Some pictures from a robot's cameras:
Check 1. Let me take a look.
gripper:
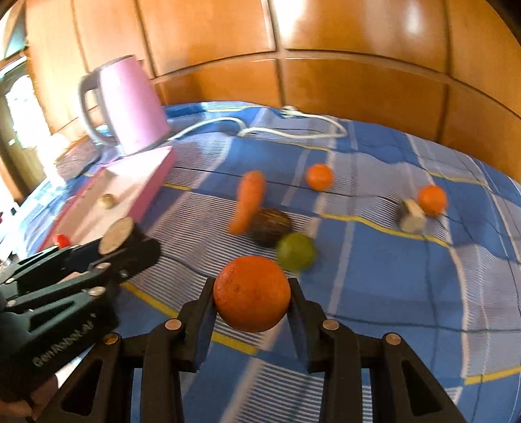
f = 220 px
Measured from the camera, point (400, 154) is 30.3 cm away.
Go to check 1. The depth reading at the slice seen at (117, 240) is 11.9 cm.
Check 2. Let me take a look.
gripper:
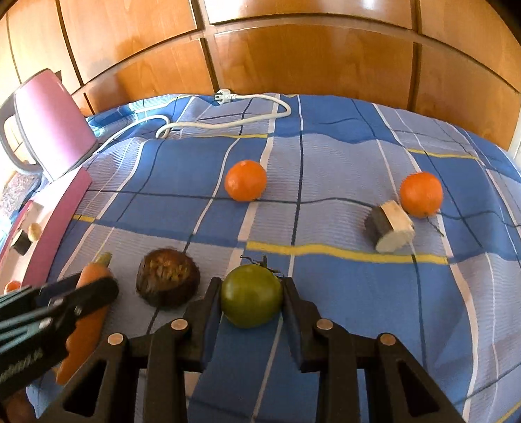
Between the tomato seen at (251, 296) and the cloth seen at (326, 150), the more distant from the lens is the cloth.
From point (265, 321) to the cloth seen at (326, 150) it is 18.4 cm.
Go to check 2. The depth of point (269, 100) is 31.6 cm.
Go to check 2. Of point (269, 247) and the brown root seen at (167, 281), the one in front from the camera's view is the brown root seen at (167, 281).
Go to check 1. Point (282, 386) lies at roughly 10.7 cm from the camera.
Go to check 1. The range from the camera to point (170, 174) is 33.0 cm.
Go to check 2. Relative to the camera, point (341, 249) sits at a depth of 13.8 cm.
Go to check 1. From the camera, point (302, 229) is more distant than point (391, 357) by 16.8 cm.
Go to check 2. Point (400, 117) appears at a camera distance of 27.3 cm.
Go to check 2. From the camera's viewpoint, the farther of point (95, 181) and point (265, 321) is point (95, 181).
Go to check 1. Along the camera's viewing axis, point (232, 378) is 11.4 cm out.
